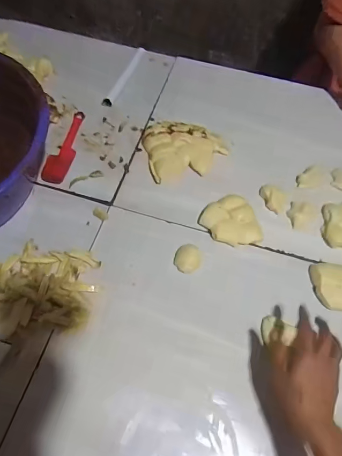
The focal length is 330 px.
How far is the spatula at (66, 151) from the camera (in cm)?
70.9
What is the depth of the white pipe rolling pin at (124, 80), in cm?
82.1
